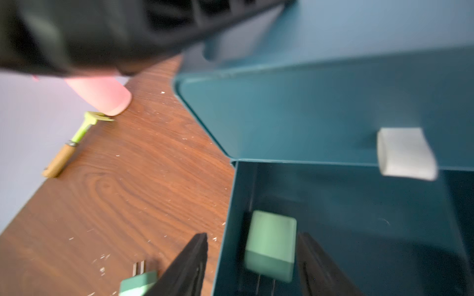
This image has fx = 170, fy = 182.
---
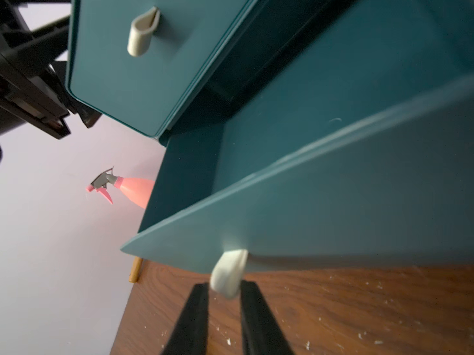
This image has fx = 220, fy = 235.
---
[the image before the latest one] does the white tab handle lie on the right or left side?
right
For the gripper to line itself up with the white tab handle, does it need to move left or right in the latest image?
left
